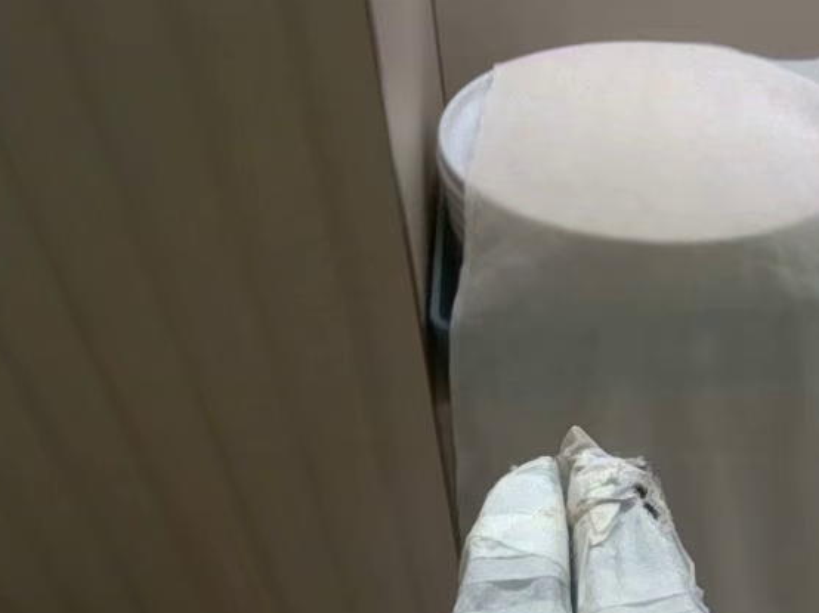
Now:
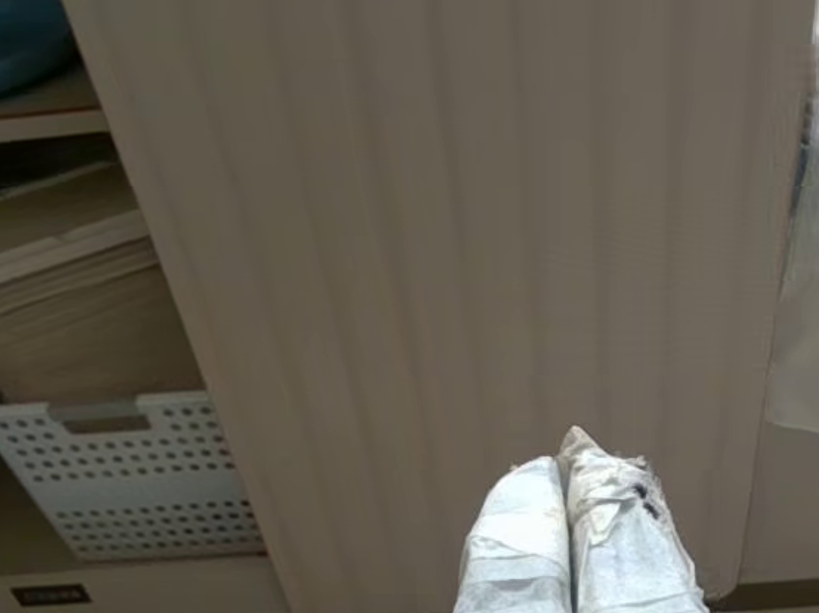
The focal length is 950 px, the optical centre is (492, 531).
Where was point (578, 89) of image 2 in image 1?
[130, 273]
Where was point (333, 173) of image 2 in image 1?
out of view
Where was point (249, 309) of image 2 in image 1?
out of view
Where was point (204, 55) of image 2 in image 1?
out of view
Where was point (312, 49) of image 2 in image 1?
out of view
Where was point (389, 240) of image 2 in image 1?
out of view
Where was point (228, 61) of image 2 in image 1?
out of view
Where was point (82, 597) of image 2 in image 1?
out of view
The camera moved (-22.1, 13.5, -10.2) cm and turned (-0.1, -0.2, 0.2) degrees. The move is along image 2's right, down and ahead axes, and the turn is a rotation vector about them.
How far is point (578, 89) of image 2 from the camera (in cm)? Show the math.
Same point in image 1: (130, 273)
Lens distortion: small
Without the rotation = (130, 273) rotated by (0.1, 0.2, -0.2) degrees = (133, 273)
Parallax in x = 133 - 578 = -445 px
Pixels from centre = 133 - 492 = -359 px
Depth = (focal length · move right - pixels from centre · move ahead) / parallax = (950 · (-22.1) - (-359) · (-10.2)) / (-445) = (-20995 - 3661.8) / (-445) = -24656.8 / (-445) = 55.4 cm
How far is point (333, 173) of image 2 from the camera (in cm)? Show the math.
Same point in image 1: out of view, so can't triangulate
Depth by eye ≈ 58.4 cm
